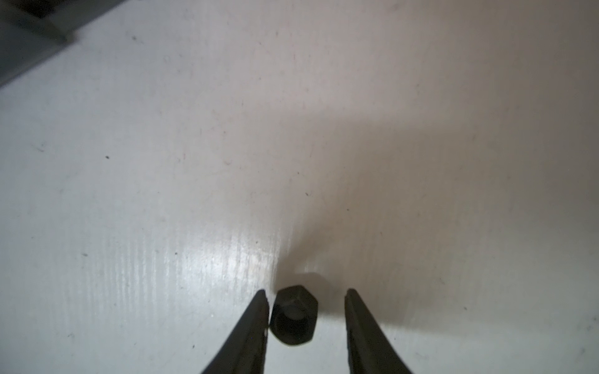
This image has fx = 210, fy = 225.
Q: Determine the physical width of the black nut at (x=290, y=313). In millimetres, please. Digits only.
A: 20
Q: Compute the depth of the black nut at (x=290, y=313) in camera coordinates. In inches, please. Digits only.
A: 3.8
